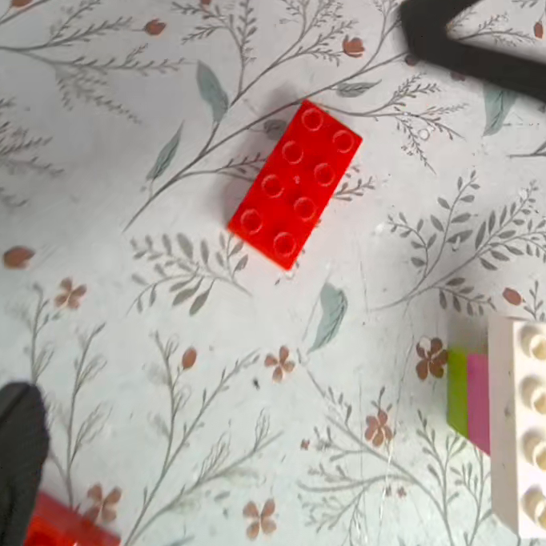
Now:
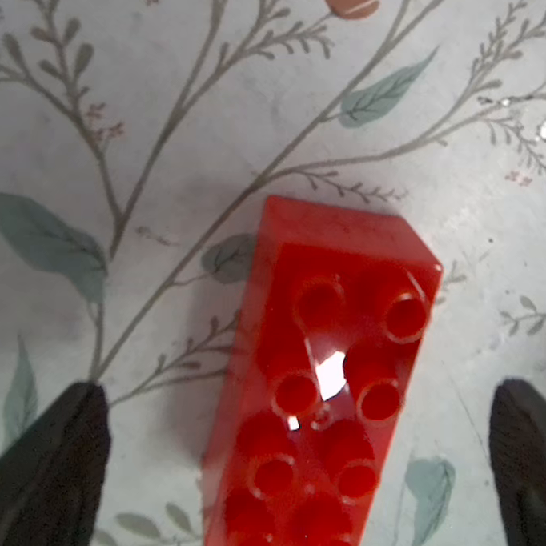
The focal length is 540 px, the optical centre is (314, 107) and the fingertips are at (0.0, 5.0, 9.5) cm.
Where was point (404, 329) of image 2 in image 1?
[344, 163]
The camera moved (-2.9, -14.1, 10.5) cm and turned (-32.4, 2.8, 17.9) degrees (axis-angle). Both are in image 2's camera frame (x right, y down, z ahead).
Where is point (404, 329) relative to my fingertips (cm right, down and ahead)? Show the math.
In image 1: (344, 163)
Lens distortion: small
With the camera's turn undone = (344, 163) rotated by (32.4, -2.8, -17.9) degrees = (284, -166)
Shift in y = -166 − 329 = -495 px
Pixels from centre = -166 − 107 = -273 px
Depth = (focal length × move down − pixels from centre × move ahead) ÷ shift = (540 × (-14.1) − (-273) × 10.5) ÷ (-495) = (-7614 − (-2866.5)) ÷ (-495) = -4747.5 ÷ (-495) = 9.6 cm
Right of the camera ≈ 1.6 cm
Down from the camera ≈ 3.7 cm
From the fingertips = (right, down, depth) − fingertips = (1.6, 3.7, 9.6) − (0.0, 5.0, 9.5) = (1.6, -1.3, 0.1) cm
Would the fingertips close on that exact spot? maybe
